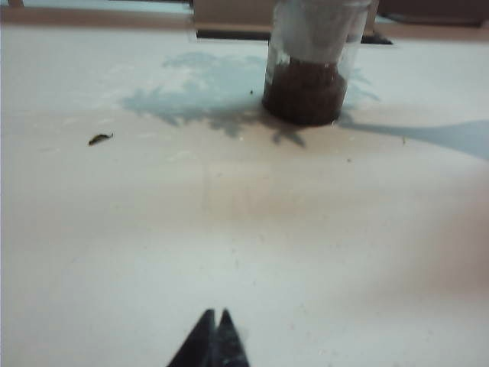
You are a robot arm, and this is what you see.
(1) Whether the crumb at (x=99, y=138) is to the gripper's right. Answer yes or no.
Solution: No
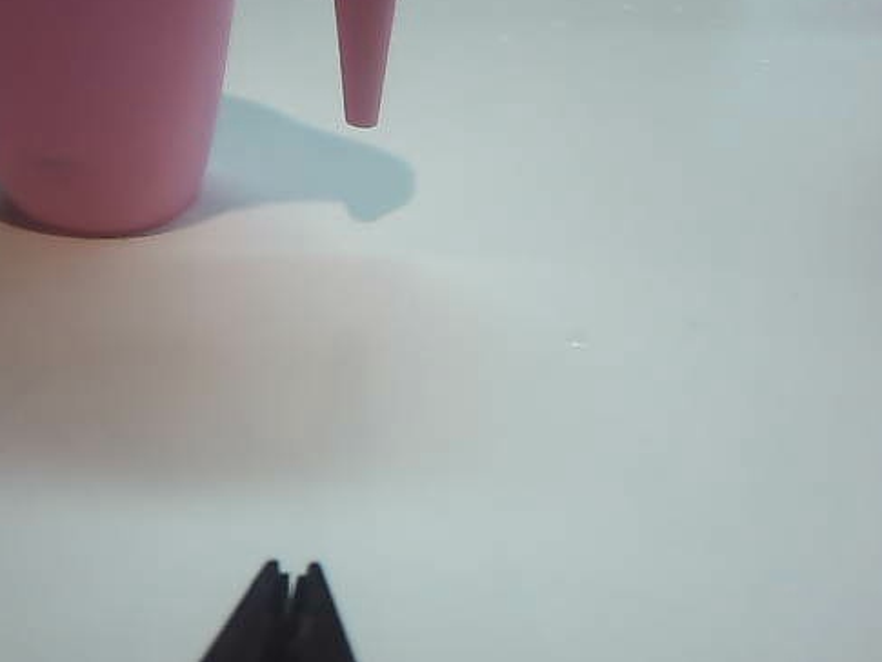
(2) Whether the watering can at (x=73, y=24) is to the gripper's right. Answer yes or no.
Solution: No
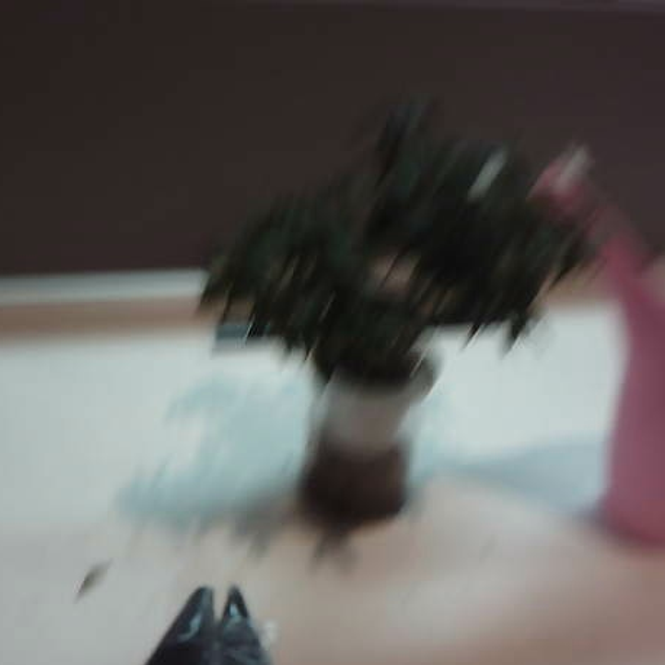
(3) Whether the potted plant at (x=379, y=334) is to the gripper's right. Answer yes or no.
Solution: Yes
